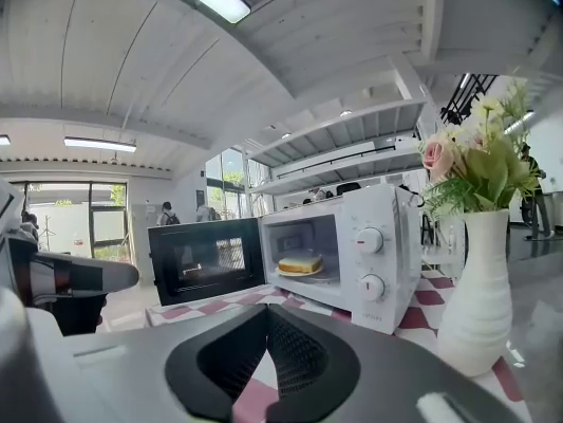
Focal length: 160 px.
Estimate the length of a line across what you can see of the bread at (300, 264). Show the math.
Physical size ≈ 13.6 cm
Endpoints: (278, 266), (321, 264)
Size in the image = √((321 - 278)² + (266 - 264)²) = 43 px
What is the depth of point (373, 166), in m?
1.253
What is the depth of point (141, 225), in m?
3.052
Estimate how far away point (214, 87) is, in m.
1.633
